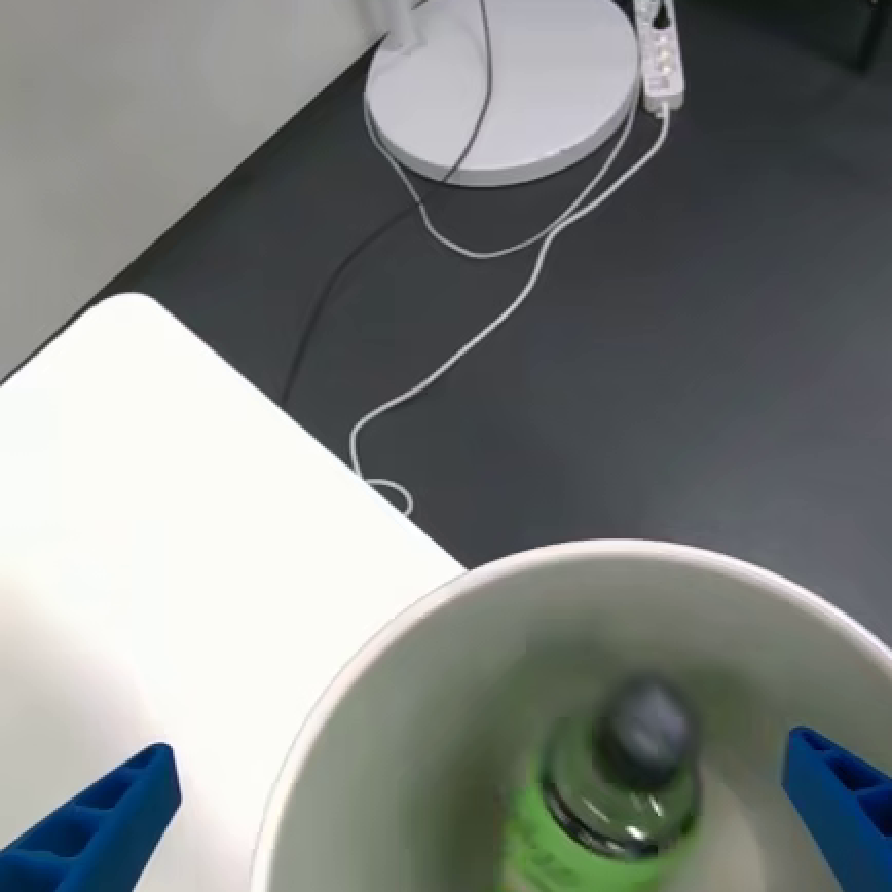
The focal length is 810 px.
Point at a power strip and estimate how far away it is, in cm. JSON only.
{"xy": [662, 75], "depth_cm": 160.8}
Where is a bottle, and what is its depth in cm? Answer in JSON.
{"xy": [584, 837], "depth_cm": 28.8}
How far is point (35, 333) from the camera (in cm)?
157.1
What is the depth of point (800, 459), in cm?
126.9
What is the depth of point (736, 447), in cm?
129.3
